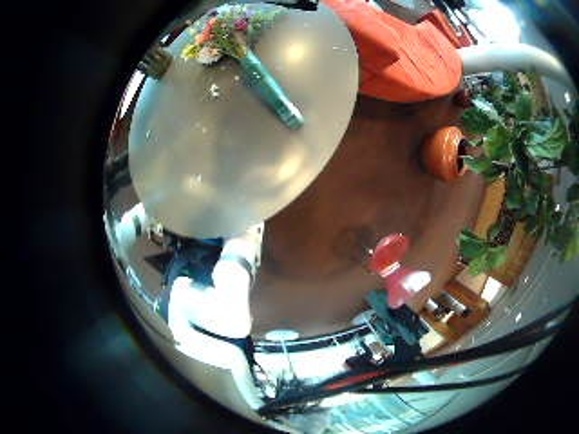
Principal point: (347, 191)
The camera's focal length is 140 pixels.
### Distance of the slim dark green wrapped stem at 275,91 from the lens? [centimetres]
23.5 cm from the camera.

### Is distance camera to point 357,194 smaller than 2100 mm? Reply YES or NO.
YES

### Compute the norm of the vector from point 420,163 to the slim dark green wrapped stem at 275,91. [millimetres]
It comes to 1776 mm.

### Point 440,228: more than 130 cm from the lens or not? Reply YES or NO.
YES

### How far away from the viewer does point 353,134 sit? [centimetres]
115.3 cm from the camera.

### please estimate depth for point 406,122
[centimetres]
135.5 cm from the camera.

